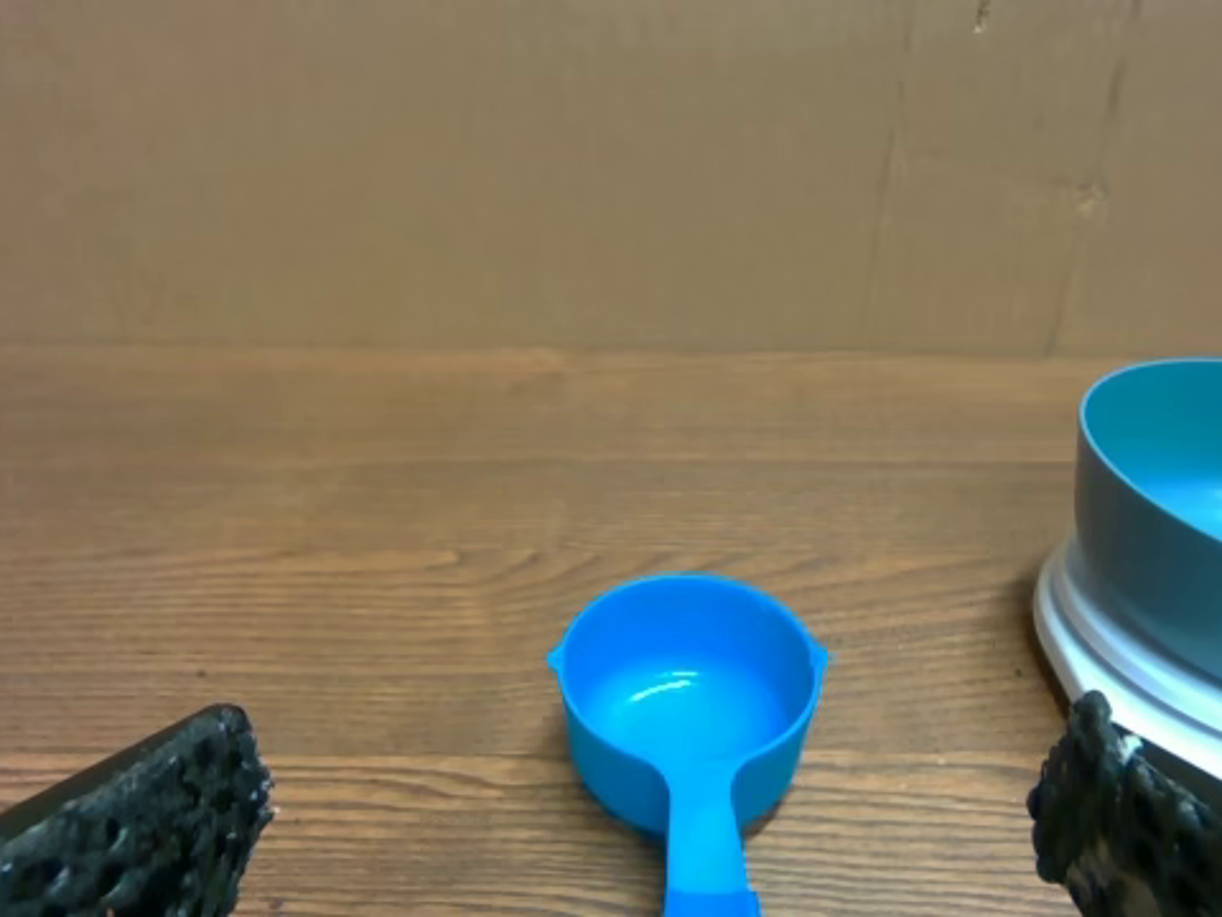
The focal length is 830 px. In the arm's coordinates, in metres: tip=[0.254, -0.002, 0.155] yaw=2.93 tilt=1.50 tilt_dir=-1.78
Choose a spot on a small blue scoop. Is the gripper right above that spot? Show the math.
Small blue scoop: pixel (691, 663)
Spot straight below the gripper: below the image
Gap right in the image ≈ 0.014 m
Gap up in the image ≈ 0.172 m
Image right, in the arm's axes = (cos(yaw), sin(yaw)) = (cos(2.93), sin(2.93)) = (-0.978, 0.210)
Image up, in the arm's axes = (-sin(yaw), cos(yaw)) = (-0.210, -0.978)
Move = gap right * image right + gap up * image up = 0.014 * (-0.978, 0.210) + 0.172 * (-0.210, -0.978) = (-0.050, -0.165) m
New position = tip + move = (0.254, -0.002) + (-0.050, -0.165) = (0.204, -0.167) m
Distance to move = sqrt((-0.050)^2 + (-0.165)^2) = 0.172 m
Lined up (within 0.02 m)? 0.172 >= 0.02, so no
